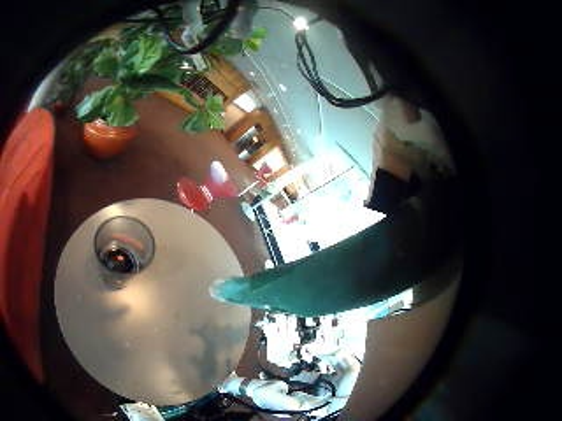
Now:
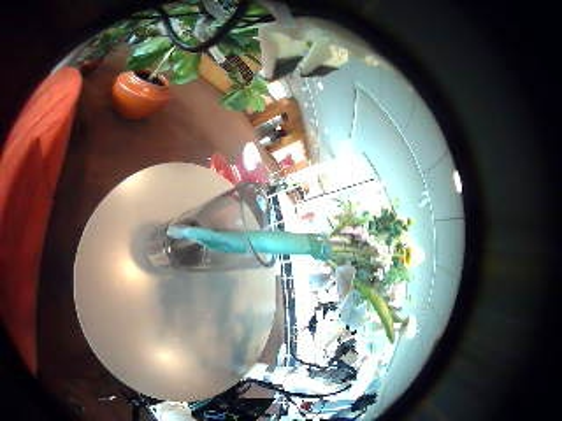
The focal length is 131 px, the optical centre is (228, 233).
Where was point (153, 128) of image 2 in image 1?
[127, 165]
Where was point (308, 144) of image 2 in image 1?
[285, 149]
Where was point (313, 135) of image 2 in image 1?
[288, 139]
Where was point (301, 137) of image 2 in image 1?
[277, 144]
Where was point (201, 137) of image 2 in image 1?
[174, 164]
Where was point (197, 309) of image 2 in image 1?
[143, 321]
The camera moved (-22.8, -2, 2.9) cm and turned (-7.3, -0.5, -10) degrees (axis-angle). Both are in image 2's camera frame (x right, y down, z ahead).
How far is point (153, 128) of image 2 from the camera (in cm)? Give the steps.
Same point in image 1: (127, 165)
Lens distortion: too large to triangulate
Depth ~ 113.2 cm
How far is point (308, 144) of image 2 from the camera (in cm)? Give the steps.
Same point in image 1: (285, 149)
Lens distortion: too large to triangulate
Depth ~ 484.9 cm
